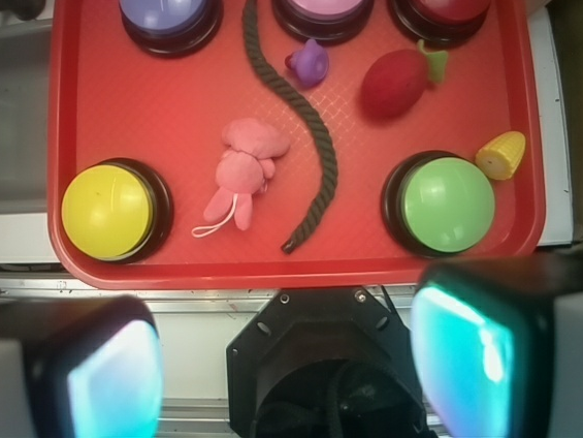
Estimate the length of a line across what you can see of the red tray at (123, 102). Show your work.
Physical span ~ 41.0 cm
Edges: (50, 115), (537, 115)
Span in pixels = 537 - 50 = 487 px
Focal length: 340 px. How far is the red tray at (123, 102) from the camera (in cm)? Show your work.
Depth = focal length * physical span / span in pixels = 340 * 41.0 / 487 = 28.6 cm
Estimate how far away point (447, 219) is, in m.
0.250
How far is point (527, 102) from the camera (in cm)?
28.1
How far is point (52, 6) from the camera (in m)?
0.289
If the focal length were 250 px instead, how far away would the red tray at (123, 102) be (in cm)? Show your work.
Depth = focal length * physical span / span in pixels = 250 * 41.0 / 487 = 21.0 cm
